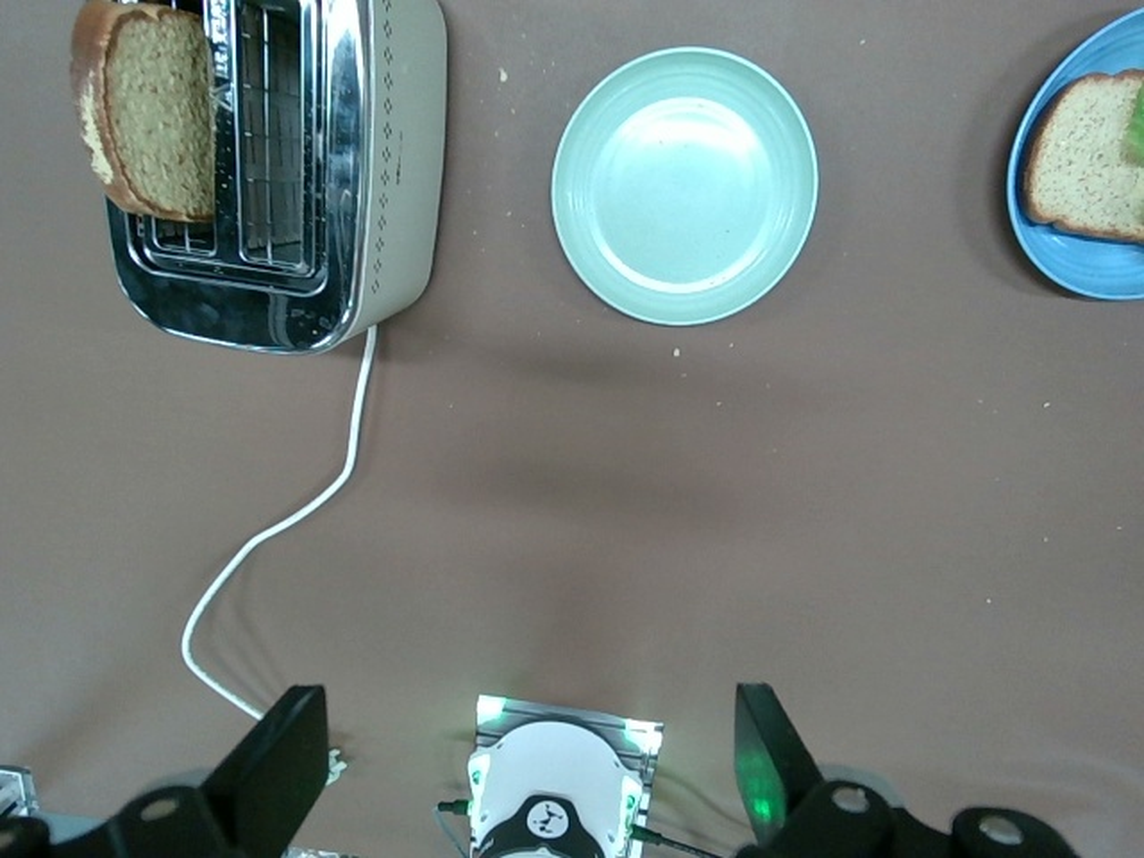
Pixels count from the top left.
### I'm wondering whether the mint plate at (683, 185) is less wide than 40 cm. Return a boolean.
true

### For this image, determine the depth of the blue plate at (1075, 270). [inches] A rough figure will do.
Close to 21 in.

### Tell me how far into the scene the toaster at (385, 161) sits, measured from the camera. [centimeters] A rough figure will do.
Maybe 41 cm.

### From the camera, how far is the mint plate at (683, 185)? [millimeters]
That's 533 mm.

